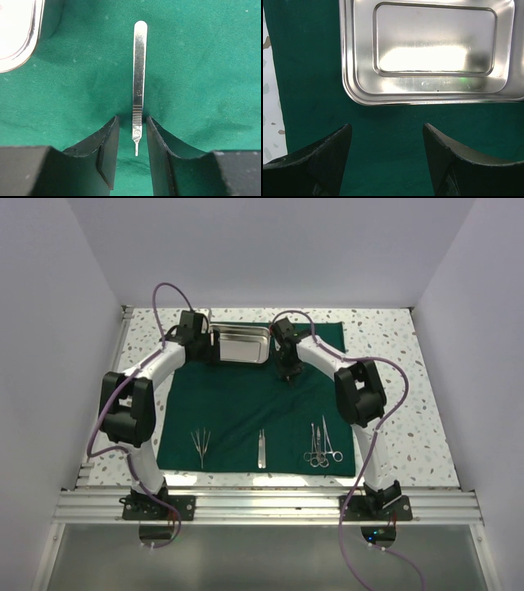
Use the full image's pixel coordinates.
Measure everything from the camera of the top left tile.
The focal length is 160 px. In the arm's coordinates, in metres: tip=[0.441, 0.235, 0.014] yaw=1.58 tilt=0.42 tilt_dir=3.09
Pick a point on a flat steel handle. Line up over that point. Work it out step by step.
Flat steel handle: pixel (138, 77)
Where the gripper would land: (132, 119)
Error right in the picture ≈ 0.005 m
Error up in the picture ≈ 0.042 m
Picture right, in the arm's axes = (cos(yaw), sin(yaw)) = (cos(1.58), sin(1.58)) = (-0.009, 1.000)
Picture up, in the arm's axes = (-sin(yaw), cos(yaw)) = (-1.000, -0.009)
Move = error right * picture right + error up * picture up = 0.005 * (-0.009, 1.000) + 0.042 * (-1.000, -0.009) = (-0.042, 0.005) m
Target = tip + move = (0.441, 0.235) + (-0.042, 0.005) = (0.399, 0.240) m
Length of the move = sqrt((-0.042)^2 + 0.005^2) = 0.042 m
Lined up before the move (within 0.02 m)? 0.042 >= 0.02, so no
